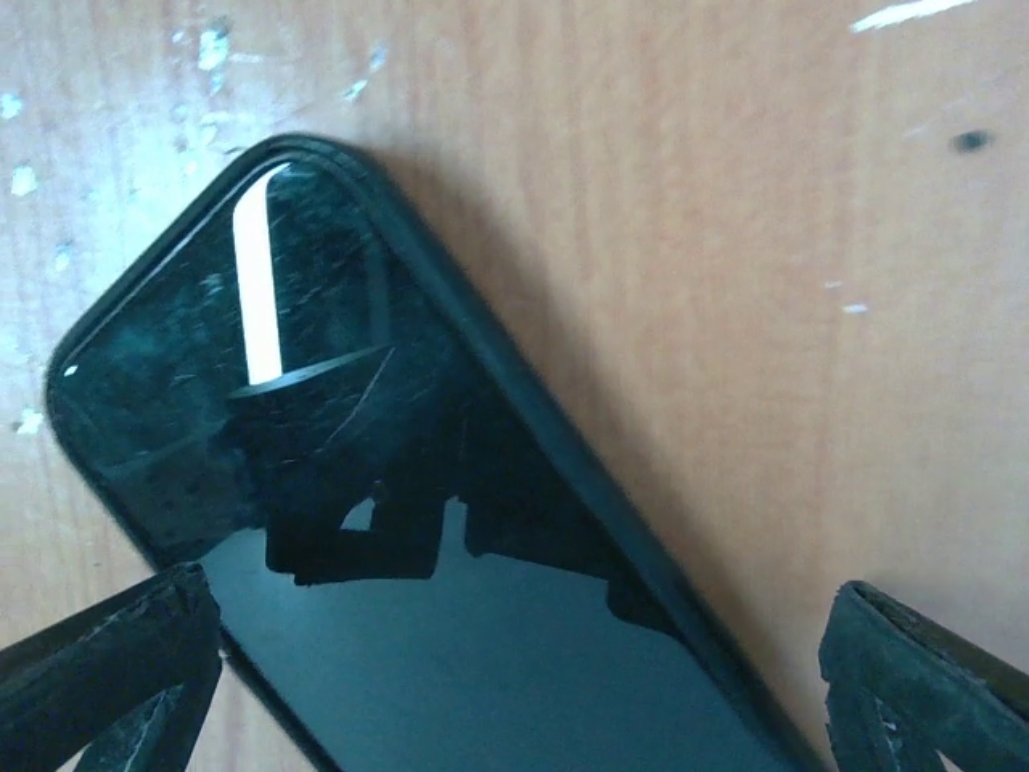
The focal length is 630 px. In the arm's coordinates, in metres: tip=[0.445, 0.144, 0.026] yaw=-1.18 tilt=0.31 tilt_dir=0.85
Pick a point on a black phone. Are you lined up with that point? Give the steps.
Black phone: pixel (295, 402)
Going straight down, the gripper lands at: (529, 576)
Offset right in the picture ≈ -0.037 m
Offset up in the picture ≈ 0.029 m
Picture right, in the arm's axes = (cos(yaw), sin(yaw)) = (cos(-1.18), sin(-1.18)) = (0.381, -0.925)
Picture up, in the arm's axes = (-sin(yaw), cos(yaw)) = (0.925, 0.381)
Move = offset right × picture right + offset up × picture up = -0.037 × (0.381, -0.925) + 0.029 × (0.925, 0.381) = (0.013, 0.045) m
Goal = tip + move = (0.445, 0.144) + (0.013, 0.045) = (0.458, 0.189) m
Distance to move = √(0.013² + 0.045²) = 0.047 m
Lined up (within 0.02 m)? 0.047 ≥ 0.02, so no
